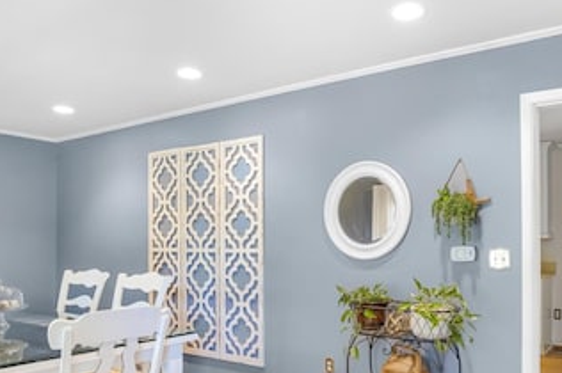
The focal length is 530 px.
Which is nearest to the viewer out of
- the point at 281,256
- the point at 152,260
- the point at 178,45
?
the point at 178,45

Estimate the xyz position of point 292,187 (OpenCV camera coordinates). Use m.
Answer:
(0.10, 0.02, 3.91)

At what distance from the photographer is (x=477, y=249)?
9.77 ft

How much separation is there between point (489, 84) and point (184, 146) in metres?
2.63

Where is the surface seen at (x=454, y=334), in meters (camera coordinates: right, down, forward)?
(0.98, 0.84, 2.84)

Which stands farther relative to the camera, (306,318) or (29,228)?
(29,228)

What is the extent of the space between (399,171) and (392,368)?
1.24 m

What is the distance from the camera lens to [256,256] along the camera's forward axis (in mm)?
4042

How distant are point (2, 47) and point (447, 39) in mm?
2557

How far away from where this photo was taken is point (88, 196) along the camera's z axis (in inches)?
218

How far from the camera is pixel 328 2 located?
8.62 feet

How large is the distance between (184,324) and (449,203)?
256 cm

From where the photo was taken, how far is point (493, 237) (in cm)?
293

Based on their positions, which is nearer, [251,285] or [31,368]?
[31,368]

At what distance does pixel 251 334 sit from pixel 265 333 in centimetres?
13

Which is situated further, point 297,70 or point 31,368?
point 297,70

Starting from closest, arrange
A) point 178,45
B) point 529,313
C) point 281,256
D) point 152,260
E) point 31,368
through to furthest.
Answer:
point 31,368, point 529,313, point 178,45, point 281,256, point 152,260

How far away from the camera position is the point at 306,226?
3.80 meters

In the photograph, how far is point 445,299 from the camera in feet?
9.71

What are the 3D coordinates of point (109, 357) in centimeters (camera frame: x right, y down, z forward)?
(-69, 70, 218)

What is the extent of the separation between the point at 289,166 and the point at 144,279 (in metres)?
1.29

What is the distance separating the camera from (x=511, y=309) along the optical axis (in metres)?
2.82

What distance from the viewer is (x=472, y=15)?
8.85 feet
